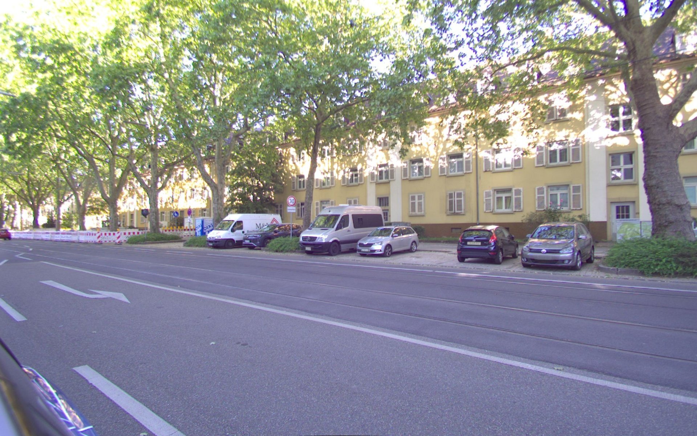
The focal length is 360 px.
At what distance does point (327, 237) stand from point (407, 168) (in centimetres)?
1498

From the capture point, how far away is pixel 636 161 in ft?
69.8

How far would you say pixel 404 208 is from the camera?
30917 millimetres

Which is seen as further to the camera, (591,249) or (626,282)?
(591,249)

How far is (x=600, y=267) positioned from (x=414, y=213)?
18.1 meters

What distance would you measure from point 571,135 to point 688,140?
12.5 metres

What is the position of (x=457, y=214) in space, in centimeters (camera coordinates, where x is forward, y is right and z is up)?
(2796, 887, 16)

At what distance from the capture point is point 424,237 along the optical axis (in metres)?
28.2

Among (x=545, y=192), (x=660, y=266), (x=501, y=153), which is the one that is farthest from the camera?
(x=501, y=153)

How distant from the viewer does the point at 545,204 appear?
79.5ft

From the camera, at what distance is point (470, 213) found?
27.4m

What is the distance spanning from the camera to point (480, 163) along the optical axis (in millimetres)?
26998

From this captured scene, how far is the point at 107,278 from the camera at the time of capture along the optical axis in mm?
10665

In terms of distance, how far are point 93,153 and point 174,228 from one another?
1272 cm

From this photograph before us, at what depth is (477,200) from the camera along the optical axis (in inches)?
1063

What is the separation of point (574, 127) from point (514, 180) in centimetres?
474

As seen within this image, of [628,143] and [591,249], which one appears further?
[628,143]

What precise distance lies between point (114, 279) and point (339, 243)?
417 inches

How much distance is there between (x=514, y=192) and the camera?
1001 inches

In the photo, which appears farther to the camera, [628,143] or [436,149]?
[436,149]

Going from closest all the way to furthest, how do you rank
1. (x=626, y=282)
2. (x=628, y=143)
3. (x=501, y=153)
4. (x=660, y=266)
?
(x=626, y=282)
(x=660, y=266)
(x=628, y=143)
(x=501, y=153)

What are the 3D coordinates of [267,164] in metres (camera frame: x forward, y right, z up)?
(35.70, -7.42, 5.01)

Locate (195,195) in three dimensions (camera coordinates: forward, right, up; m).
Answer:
(51.24, -20.94, 2.95)
